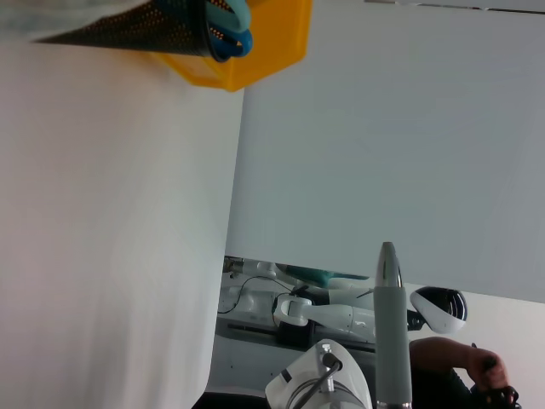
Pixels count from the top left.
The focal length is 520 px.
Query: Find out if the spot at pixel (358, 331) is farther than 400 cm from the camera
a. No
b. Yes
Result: a
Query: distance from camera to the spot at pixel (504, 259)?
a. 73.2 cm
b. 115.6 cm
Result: a
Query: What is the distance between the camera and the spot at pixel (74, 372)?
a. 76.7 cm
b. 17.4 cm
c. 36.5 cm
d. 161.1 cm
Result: c
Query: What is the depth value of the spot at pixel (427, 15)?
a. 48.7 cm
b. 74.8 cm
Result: b
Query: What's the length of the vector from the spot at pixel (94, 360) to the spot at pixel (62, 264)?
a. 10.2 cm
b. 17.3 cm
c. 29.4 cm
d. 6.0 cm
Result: a
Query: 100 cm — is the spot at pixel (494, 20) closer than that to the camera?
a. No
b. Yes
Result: b
